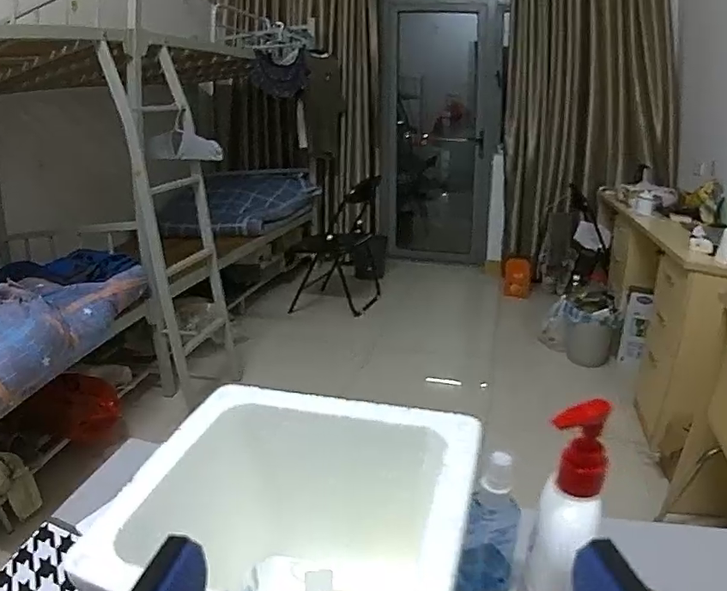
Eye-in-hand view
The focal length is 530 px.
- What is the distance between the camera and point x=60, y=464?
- 1.65 meters.
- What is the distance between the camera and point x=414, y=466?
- 0.31 meters.
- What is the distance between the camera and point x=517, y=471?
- 1.65 meters.
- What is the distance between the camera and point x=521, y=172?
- 3.48 meters.
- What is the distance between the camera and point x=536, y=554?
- 0.26 meters.
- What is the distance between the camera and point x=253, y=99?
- 3.81 meters.
